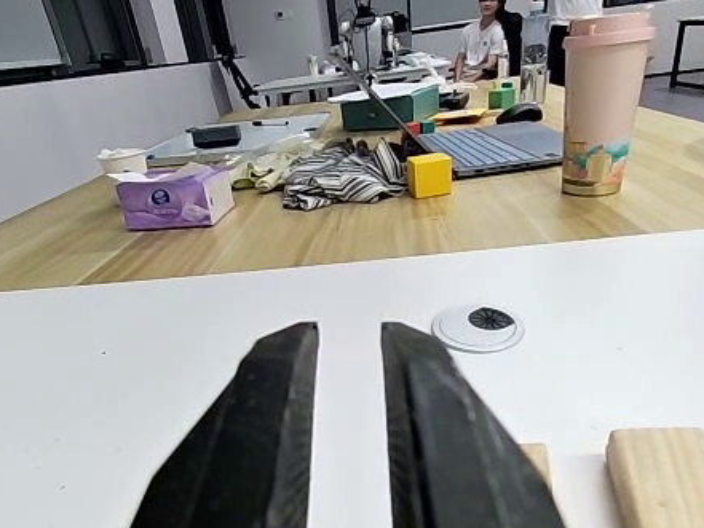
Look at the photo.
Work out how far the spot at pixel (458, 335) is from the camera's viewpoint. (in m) 0.308 m.
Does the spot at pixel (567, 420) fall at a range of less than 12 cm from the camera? No.
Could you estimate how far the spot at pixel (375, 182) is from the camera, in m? 0.624 m.
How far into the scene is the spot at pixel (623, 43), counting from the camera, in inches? 19.2 in.
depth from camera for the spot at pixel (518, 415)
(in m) 0.242 m.
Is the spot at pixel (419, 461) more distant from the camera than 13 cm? No.
